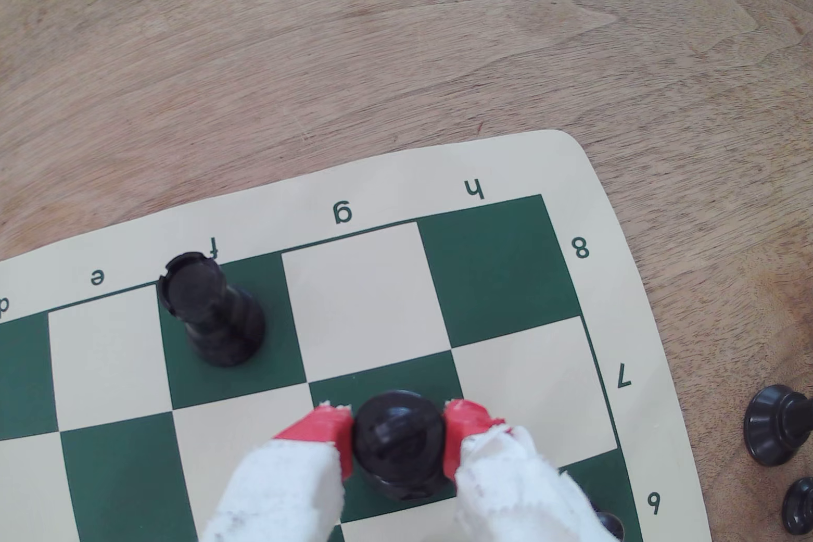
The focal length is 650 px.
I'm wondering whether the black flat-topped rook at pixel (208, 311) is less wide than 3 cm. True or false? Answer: True
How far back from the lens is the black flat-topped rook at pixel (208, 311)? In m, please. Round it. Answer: Approx. 0.14 m
